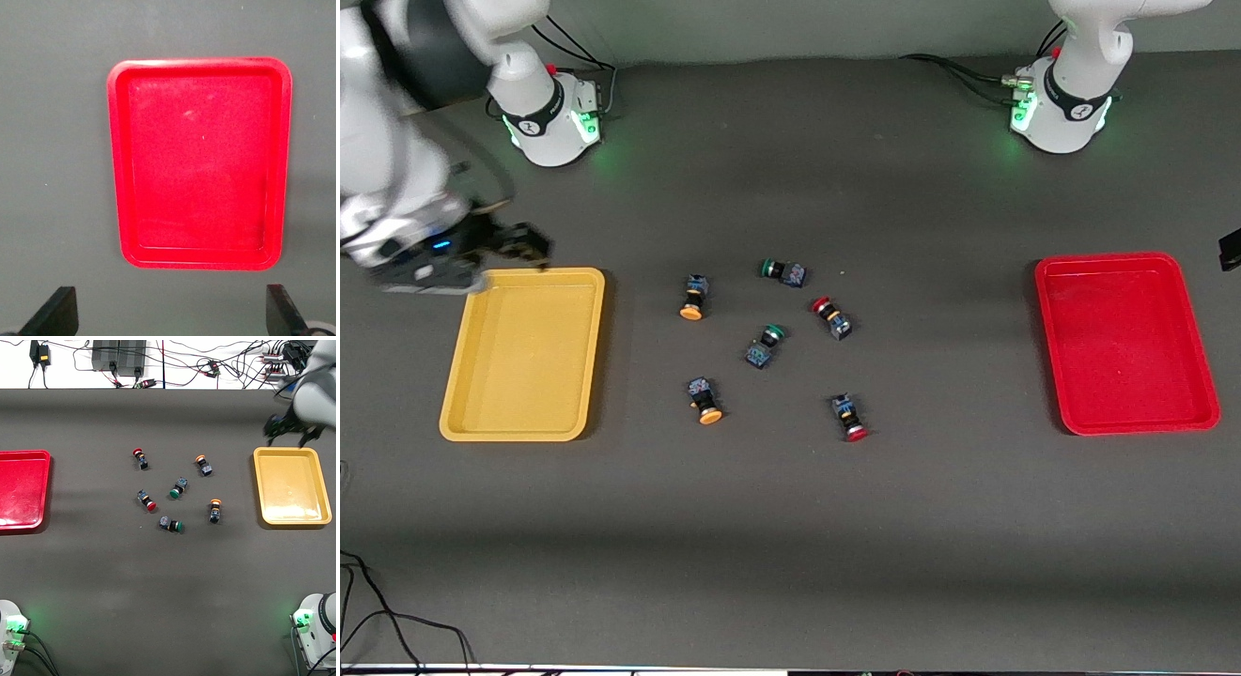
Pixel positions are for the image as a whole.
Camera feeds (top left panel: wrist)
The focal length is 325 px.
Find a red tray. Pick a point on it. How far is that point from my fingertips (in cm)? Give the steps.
Where the fingertips would meet: pixel (172, 306), depth ≈ 16.4 cm
Red tray: pixel (199, 164), depth ≈ 52.2 cm
Forward = object depth - fingertip depth = 52.2 - 16.4 = 35.8 cm
Right of the fingertips ≈ 2.0 cm
Down from the fingertips ≈ -9.4 cm
Total distance = sqrt(forward^2 + right^2 + down^2) = sqrt(35.8^2 + 2.0^2 + (-9.4)^2) = 37.1 cm
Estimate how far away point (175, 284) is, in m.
0.589
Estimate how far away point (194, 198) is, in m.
0.539
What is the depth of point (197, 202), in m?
0.541
